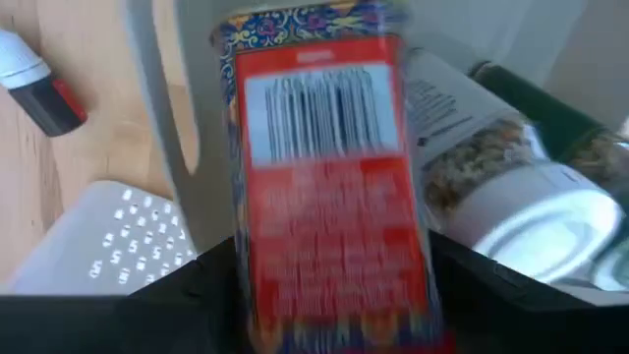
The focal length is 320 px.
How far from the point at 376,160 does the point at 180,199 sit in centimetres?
16.2

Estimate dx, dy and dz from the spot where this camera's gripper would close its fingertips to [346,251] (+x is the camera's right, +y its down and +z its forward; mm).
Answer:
(-4, -4, -45)

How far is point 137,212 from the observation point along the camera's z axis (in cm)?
16.9

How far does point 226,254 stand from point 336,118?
42mm

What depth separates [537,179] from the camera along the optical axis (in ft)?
0.28

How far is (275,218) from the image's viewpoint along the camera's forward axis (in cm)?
6.5

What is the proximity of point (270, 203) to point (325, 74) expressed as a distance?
0.03 m

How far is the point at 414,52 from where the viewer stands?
5.81 inches

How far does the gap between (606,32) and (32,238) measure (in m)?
0.35

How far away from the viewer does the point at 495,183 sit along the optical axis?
0.09 metres

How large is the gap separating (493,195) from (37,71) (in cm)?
17.3

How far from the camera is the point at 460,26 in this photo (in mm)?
151

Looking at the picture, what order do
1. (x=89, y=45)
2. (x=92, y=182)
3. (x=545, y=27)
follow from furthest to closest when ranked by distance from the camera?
(x=92, y=182) → (x=545, y=27) → (x=89, y=45)

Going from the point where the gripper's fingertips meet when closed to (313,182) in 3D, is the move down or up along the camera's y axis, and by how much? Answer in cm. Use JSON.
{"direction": "up", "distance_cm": 1.8}

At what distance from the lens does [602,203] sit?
84mm

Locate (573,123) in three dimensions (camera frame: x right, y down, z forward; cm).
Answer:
(10.0, -2.2, 12.1)

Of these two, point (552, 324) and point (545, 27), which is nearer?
point (552, 324)

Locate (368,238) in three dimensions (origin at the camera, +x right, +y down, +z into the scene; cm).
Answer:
(1.1, 1.2, 6.4)

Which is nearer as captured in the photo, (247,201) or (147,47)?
(247,201)

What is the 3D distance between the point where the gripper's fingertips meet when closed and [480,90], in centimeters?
7.5

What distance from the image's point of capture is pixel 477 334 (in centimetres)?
6.7

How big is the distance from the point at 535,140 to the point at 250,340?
0.10 metres

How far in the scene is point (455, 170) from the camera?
0.10 metres

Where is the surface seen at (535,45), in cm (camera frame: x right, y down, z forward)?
(11.5, -6.9, 16.3)

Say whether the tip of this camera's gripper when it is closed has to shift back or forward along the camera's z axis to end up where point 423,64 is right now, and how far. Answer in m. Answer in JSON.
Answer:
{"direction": "forward", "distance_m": 0.030}

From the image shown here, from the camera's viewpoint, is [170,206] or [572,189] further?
[170,206]

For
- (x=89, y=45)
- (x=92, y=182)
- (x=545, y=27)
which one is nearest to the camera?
(x=89, y=45)
